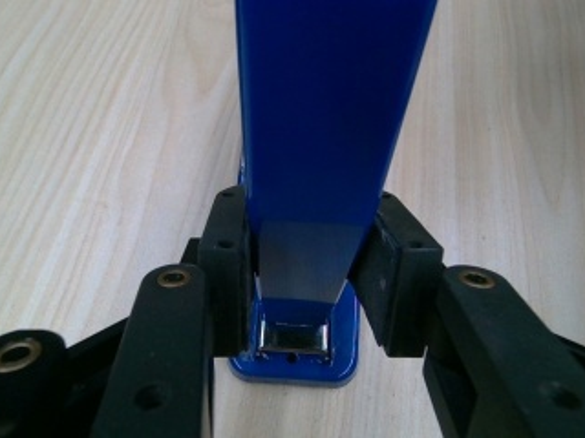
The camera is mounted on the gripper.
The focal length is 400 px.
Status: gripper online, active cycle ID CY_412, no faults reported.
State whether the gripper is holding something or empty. Holding something
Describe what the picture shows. A black two-fingered gripper is holding a blue object that looks like a stapler over a pale wood-grain surface.
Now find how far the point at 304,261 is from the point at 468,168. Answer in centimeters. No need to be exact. 13 centimeters
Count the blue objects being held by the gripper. One
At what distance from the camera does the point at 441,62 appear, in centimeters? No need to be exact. 22 centimeters
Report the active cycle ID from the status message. CY_412
